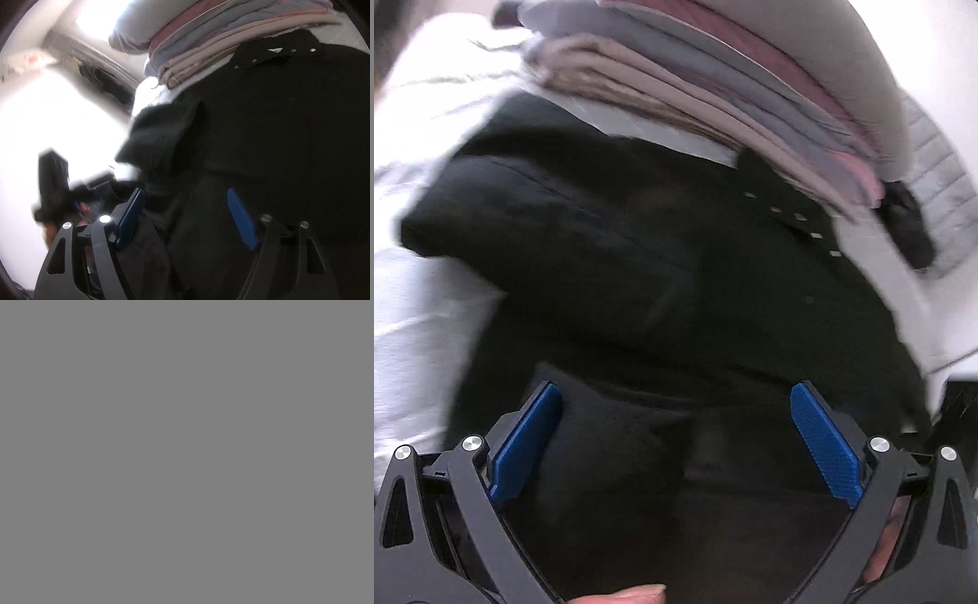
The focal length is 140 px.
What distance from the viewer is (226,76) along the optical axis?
0.337 metres

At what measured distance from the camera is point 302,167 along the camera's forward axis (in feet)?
0.449

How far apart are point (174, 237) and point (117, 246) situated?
0.563 ft

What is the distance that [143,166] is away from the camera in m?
0.363

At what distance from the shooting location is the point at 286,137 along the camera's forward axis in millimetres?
170

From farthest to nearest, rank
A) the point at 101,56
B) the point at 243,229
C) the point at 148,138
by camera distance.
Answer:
the point at 101,56 > the point at 148,138 > the point at 243,229

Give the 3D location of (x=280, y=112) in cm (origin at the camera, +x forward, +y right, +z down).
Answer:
(19.3, 15.9, -7.5)

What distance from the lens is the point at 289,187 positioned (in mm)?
139

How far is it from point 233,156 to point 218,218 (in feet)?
0.322

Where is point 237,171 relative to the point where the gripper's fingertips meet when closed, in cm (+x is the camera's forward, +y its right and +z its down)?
(7.3, 7.4, -1.4)

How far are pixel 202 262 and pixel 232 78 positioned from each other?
396 millimetres

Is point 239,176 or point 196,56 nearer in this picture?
point 239,176

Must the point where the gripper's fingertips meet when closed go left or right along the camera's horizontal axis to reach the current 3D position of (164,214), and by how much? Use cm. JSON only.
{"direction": "left", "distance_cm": 4.3}

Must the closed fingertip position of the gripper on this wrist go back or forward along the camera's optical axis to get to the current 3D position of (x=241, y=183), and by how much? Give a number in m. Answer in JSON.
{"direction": "forward", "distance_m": 0.059}

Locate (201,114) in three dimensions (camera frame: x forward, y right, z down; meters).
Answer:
(0.325, 0.037, -0.099)

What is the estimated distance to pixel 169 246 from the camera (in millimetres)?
202

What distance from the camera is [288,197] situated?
135 millimetres

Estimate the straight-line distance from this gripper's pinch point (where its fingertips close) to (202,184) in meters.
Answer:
0.106

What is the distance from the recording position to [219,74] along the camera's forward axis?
363 millimetres

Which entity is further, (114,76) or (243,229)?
(114,76)

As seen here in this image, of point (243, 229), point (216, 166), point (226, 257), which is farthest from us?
point (216, 166)

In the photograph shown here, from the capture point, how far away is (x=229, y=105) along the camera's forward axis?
0.930ft

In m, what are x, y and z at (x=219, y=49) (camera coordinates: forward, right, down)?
(0.419, 0.124, -0.405)

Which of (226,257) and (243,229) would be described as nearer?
(243,229)

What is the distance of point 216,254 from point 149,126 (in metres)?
0.424

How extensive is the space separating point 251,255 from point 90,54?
2601mm

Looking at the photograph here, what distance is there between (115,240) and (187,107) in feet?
1.190
